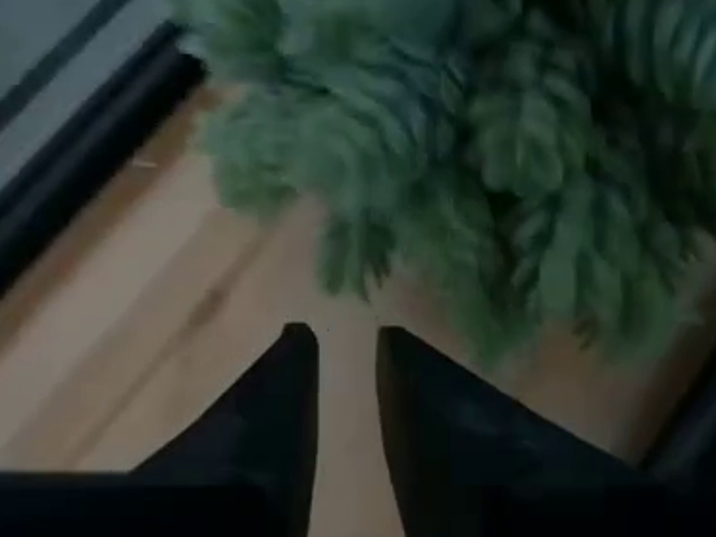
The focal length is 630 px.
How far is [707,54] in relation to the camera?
0.10 meters

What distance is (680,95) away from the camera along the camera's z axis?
3.84 inches

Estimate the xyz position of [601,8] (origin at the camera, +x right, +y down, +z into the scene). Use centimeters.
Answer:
(3.7, -4.0, 9.7)

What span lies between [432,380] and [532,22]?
0.06m

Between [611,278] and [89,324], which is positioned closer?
[611,278]

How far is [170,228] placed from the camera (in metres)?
0.22

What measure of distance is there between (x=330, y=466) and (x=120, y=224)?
11.4cm

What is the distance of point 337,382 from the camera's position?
7.54 inches

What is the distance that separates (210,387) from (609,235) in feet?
0.44

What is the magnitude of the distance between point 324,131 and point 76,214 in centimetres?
16.1

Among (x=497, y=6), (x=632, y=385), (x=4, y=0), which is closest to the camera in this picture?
(x=497, y=6)

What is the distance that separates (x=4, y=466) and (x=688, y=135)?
0.678ft

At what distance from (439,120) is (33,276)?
0.18 metres

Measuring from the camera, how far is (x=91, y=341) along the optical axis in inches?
8.06

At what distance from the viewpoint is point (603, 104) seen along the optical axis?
0.10 metres

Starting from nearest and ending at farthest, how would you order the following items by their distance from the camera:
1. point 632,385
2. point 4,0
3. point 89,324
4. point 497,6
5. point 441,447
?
1. point 441,447
2. point 497,6
3. point 632,385
4. point 89,324
5. point 4,0

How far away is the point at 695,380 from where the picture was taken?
16.4 cm

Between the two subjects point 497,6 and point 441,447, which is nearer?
point 441,447

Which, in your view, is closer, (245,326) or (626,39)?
(626,39)

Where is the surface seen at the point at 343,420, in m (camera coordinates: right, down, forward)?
(-0.005, 0.045, 0.187)

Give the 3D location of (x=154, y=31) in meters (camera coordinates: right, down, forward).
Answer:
(-0.079, -0.092, 0.234)

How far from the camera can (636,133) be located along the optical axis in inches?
4.07

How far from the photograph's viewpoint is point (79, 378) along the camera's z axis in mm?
200
